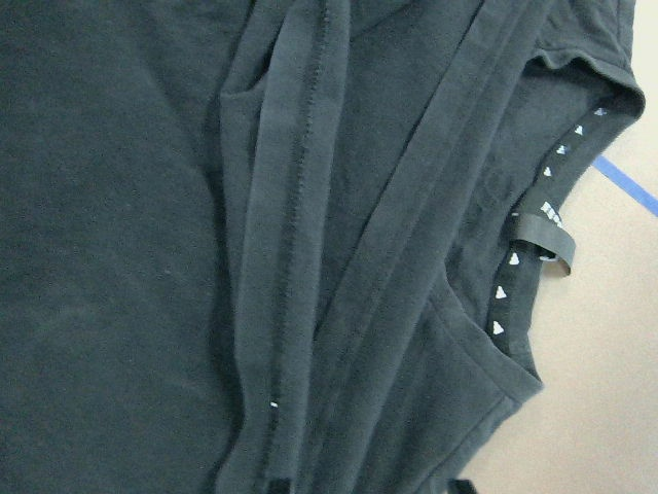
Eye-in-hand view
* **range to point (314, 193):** 21.0 cm
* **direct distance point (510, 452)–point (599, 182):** 16.3 cm
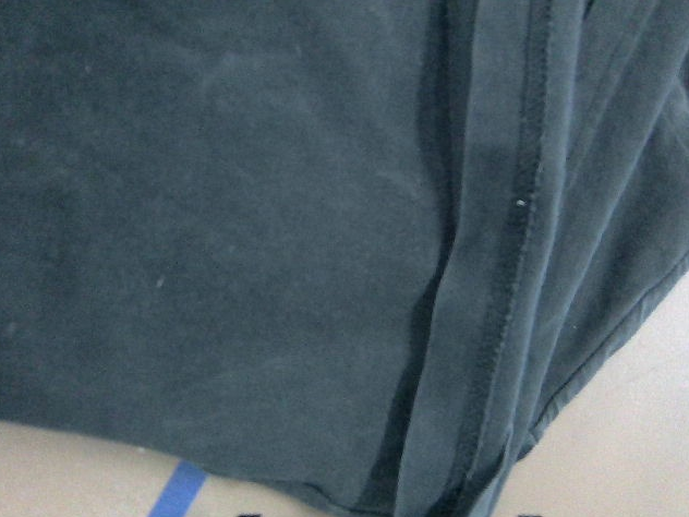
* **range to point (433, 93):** 15.2 cm
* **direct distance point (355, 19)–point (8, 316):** 11.4 cm
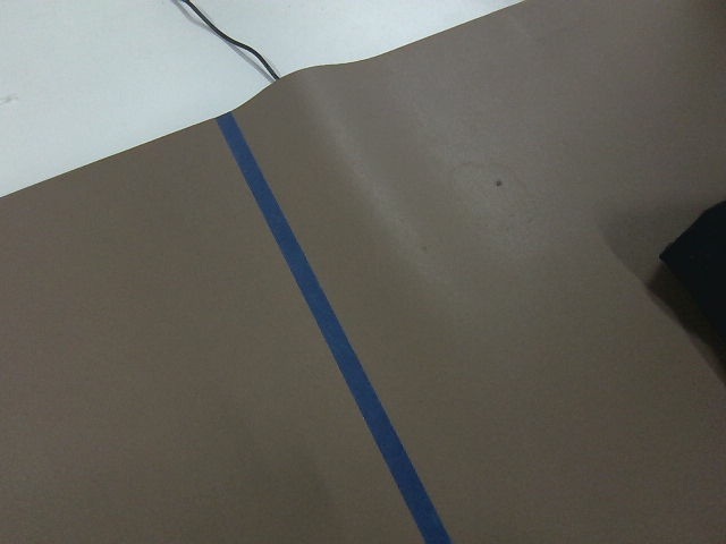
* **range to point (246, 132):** 31.2 cm
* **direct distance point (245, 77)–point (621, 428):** 40.1 cm
